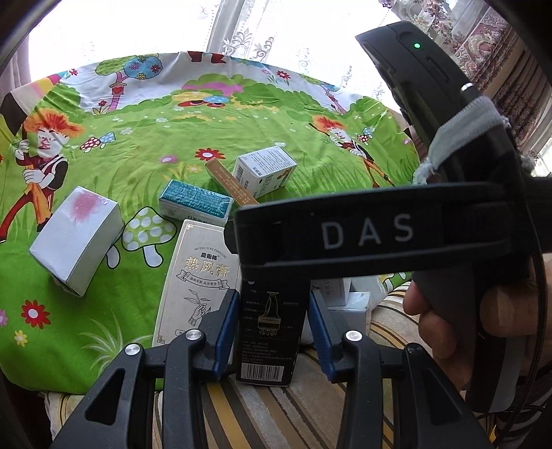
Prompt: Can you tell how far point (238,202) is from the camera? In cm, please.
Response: 20.8 cm

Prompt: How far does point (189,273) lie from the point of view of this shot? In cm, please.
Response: 13.2 cm

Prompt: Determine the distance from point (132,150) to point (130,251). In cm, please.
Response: 15.8 cm

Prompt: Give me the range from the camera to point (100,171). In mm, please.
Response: 197 mm

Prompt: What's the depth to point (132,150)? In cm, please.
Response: 22.9 cm

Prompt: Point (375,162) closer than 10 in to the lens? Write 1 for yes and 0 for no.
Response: 0

